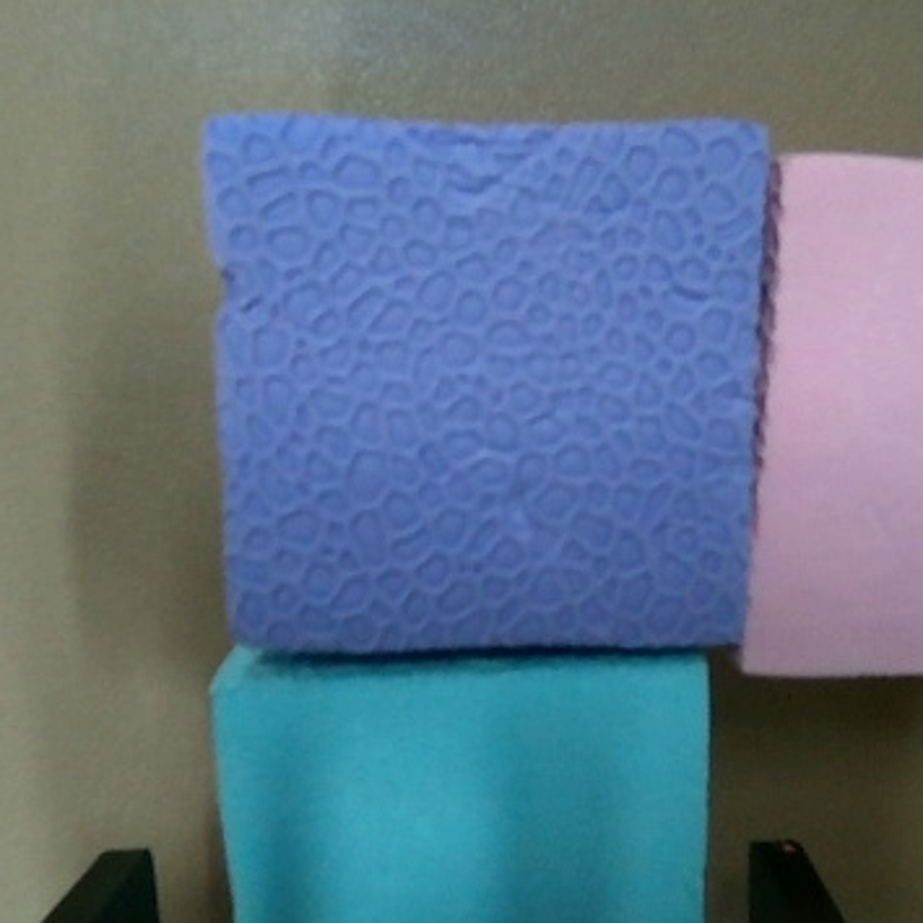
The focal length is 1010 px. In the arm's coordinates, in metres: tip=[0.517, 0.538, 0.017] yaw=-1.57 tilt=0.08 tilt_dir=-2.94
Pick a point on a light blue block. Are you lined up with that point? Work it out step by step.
Light blue block: at (458, 869)
Where the gripper would land: (457, 859)
Error right in the picture ~ 0.002 m
Error up in the picture ~ 0.021 m
Picture right, in the arm's axes = (cos(yaw), sin(yaw)) = (cos(-1.57), sin(-1.57)) = (0.001, -1.000)
Picture up, in the arm's axes = (-sin(yaw), cos(yaw)) = (1.000, 0.001)
Move = error right * picture right + error up * picture up = 0.002 * (0.001, -1.000) + 0.021 * (1.000, 0.001) = (0.021, -0.002) m
Target = tip + move = (0.517, 0.538) + (0.021, -0.002) = (0.538, 0.536) m
Distance to move = sqrt(0.021**2 + (-0.002)**2) = 0.021 m
Lined up (within 0.02 m)? 0.021 >= 0.02, so no
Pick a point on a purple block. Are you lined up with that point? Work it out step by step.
Purple block: at (487, 380)
Where the gripper would land: (457, 859)
Error right in the picture ~ 0.007 m
Error up in the picture ~ 0.082 m
Picture right, in the arm's axes = (cos(yaw), sin(yaw)) = (cos(-1.57), sin(-1.57)) = (0.001, -1.000)
Picture up, in the arm's axes = (-sin(yaw), cos(yaw)) = (1.000, 0.001)
Move = error right * picture right + error up * picture up = 0.007 * (0.001, -1.000) + 0.082 * (1.000, 0.001) = (0.082, -0.007) m
Target = tip + move = (0.517, 0.538) + (0.082, -0.007) = (0.599, 0.531) m
Distance to move = sqrt(0.082**2 + (-0.007)**2) = 0.082 m
Lined up (within 0.02 m)? 0.082 >= 0.02, so no
